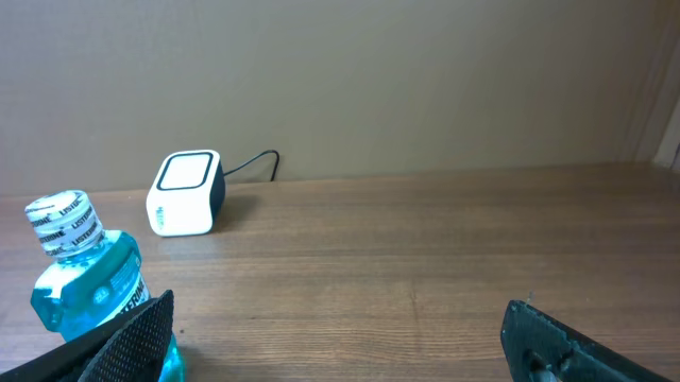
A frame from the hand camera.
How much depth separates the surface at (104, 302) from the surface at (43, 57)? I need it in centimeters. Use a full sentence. Measured from the camera, the surface at (43, 57) sits behind the surface at (104, 302) by 35.2 cm.
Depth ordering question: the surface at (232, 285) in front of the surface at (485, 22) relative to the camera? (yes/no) Yes
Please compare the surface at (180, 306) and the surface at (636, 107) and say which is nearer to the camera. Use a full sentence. Comparing the surface at (180, 306) and the surface at (636, 107), the smaller distance from the camera belongs to the surface at (180, 306).
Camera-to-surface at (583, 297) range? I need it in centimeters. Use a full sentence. Measured from the camera, the surface at (583, 297) is 33.5 cm away.
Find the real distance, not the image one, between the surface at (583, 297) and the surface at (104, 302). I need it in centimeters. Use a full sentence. The estimated distance from the surface at (104, 302) to the surface at (583, 297) is 40.4 cm.
